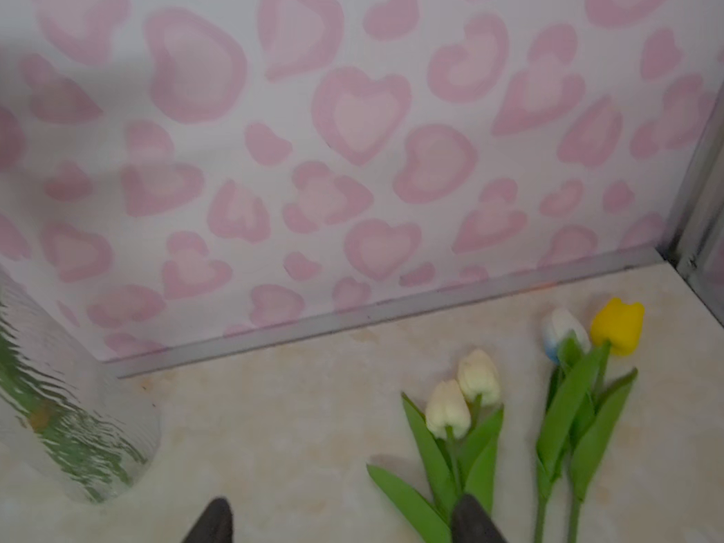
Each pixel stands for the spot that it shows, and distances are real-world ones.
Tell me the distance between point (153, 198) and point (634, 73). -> 38.2 cm
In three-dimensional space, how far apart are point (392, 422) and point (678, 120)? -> 33.1 cm
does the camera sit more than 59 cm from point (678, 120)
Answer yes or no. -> No
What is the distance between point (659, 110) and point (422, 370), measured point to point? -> 27.8 cm
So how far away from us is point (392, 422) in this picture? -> 38.5 cm
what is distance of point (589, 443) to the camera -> 34.6 cm
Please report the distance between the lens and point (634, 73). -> 35.8 cm
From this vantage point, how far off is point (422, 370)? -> 41.3 cm
